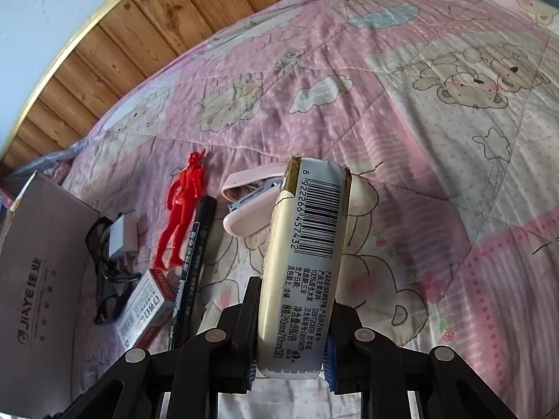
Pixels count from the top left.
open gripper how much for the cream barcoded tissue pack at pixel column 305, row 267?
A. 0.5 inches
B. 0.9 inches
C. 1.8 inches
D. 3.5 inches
B
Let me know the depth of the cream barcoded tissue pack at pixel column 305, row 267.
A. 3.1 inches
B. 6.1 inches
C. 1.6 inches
A
